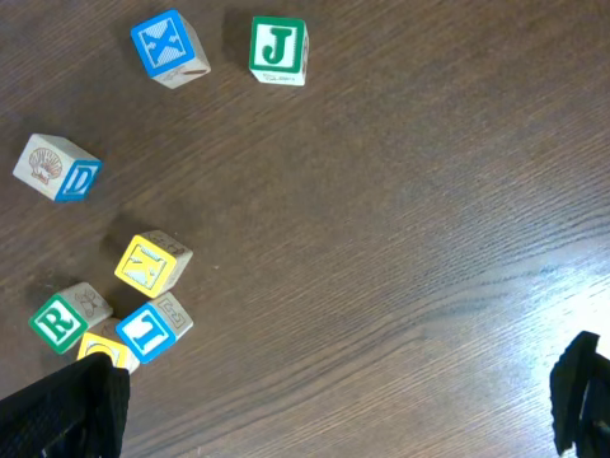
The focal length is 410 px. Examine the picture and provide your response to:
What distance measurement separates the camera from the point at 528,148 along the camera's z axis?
10.24 inches

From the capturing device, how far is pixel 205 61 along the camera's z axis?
0.863ft

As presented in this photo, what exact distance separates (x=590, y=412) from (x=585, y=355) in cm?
1.1

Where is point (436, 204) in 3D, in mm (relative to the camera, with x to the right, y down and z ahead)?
(87, -16, 269)

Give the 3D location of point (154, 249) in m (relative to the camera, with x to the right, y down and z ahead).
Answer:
(-0.092, 0.013, 0.256)

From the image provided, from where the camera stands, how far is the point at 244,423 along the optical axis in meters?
0.299

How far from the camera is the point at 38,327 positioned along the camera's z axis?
0.270 metres

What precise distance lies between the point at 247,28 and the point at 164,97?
7.1 centimetres

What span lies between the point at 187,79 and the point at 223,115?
0.032 m

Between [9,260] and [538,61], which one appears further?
[9,260]

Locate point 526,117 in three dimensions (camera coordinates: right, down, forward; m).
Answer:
(0.142, -0.071, 0.258)

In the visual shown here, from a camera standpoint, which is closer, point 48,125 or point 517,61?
point 517,61

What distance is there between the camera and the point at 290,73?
0.237m

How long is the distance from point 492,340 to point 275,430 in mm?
166

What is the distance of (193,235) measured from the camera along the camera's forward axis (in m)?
0.285

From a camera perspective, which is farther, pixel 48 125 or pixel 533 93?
pixel 48 125

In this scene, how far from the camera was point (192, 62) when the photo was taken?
246mm

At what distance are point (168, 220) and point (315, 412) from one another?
0.170m

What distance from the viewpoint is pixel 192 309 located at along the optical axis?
0.957 feet

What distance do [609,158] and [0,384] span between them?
455mm

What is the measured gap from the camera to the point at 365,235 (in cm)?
27.5
